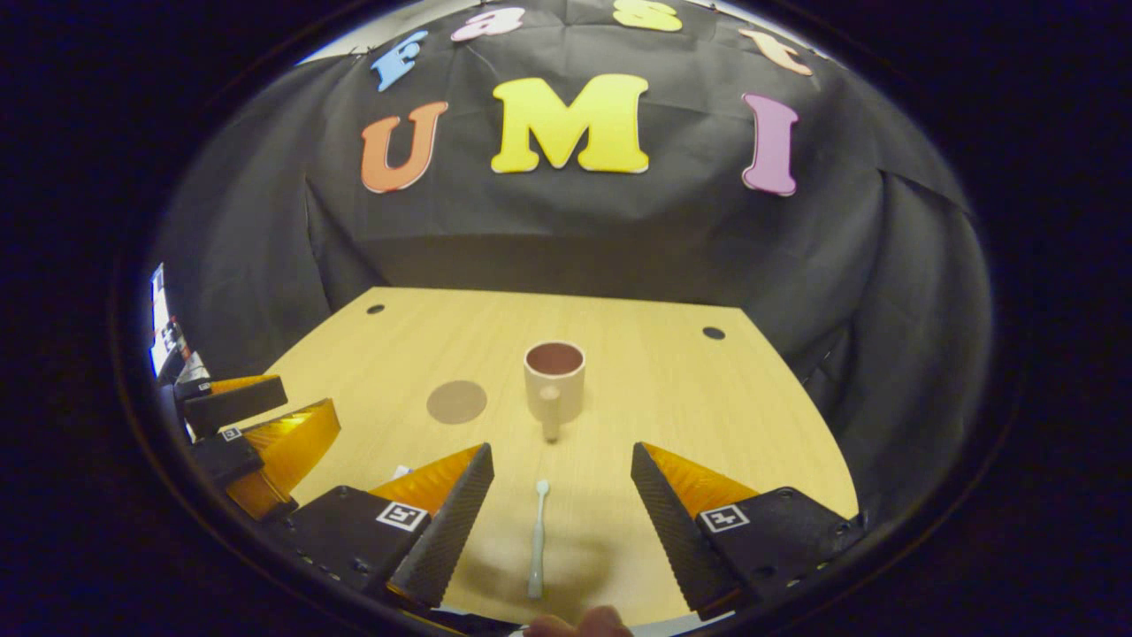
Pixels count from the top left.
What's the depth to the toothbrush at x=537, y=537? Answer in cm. It's about 23 centimeters away.
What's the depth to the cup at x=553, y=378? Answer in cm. It's about 31 centimeters away.
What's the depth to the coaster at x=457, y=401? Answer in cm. It's about 40 centimeters away.
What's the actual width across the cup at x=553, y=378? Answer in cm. My estimate is 7 centimeters.
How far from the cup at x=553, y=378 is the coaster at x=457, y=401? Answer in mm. About 178 millimeters apart.
